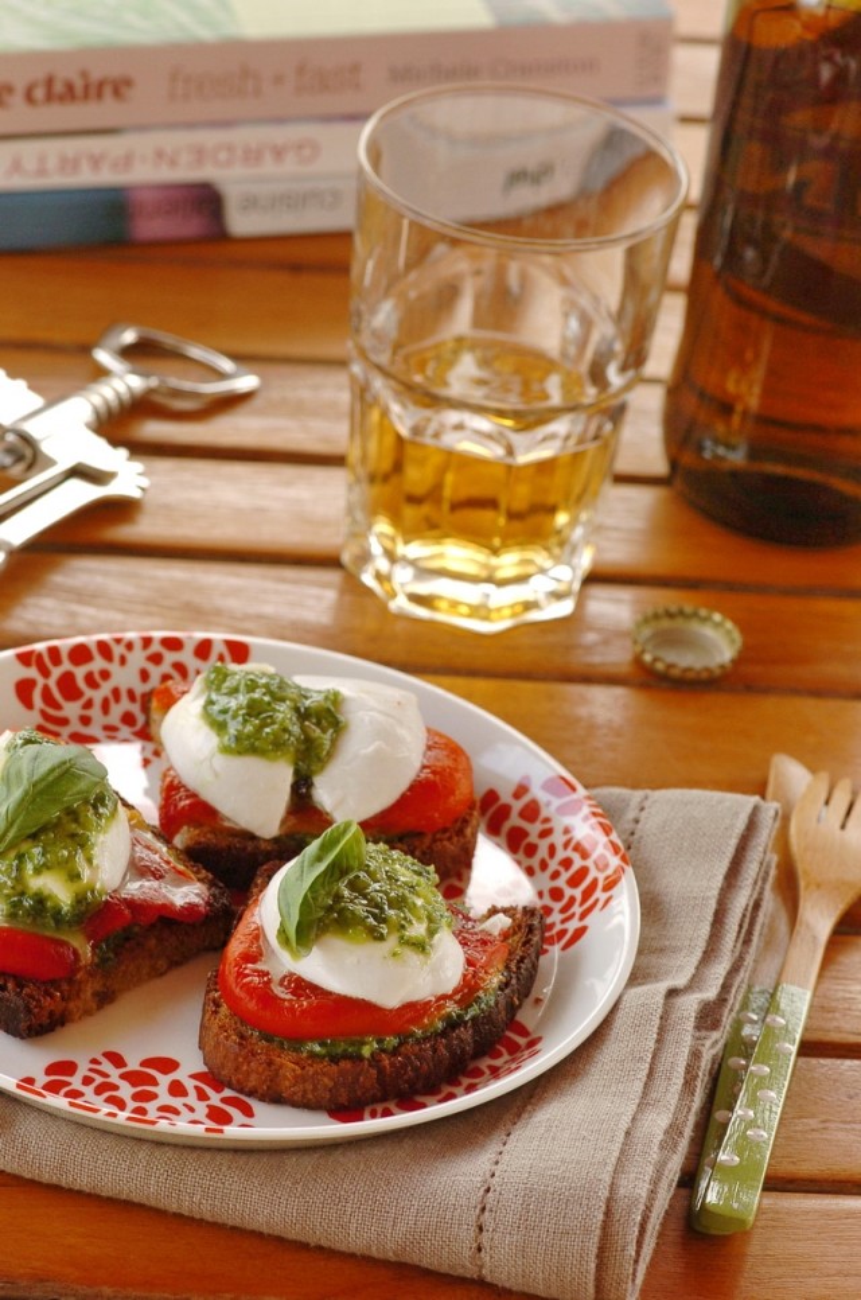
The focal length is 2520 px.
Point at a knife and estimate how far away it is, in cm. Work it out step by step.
Location: (763, 976)
Endpoints: (698, 1230), (799, 766)
Span in pixels = sqrt((799 - 698)^2 + (1230 - 766)^2) = 475 px
True span ≈ 11.5 cm
Depth = focal length * true span / span in pixels = 2520 * 11.5 / 475 = 61.0 cm
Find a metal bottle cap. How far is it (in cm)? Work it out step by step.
Location: (686, 642)
Endpoints: (632, 637), (740, 647)
Span in pixels = sqrt((740 - 632)^2 + (647 - 637)^2) = 108 px
True span ≈ 3.1 cm
Depth = focal length * true span / span in pixels = 2520 * 3.1 / 108 = 72.3 cm
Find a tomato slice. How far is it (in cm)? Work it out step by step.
Location: (307, 818)
Endpoints: (159, 816), (471, 789)
Span in pixels = sqrt((471 - 159)^2 + (816 - 789)^2) = 313 px
True span ≈ 7.6 cm
Depth = focal length * true span / span in pixels = 2520 * 7.6 / 313 = 61.2 cm
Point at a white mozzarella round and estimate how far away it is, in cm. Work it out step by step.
Location: (365, 962)
Endpoints: (265, 938), (456, 984)
Span in pixels = sqrt((456 - 265)^2 + (984 - 938)^2) = 196 px
True span ≈ 4.3 cm
Depth = focal length * true span / span in pixels = 2520 * 4.3 / 196 = 55.3 cm
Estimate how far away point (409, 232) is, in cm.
67.8
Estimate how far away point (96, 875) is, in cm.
56.9
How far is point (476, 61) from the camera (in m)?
0.868
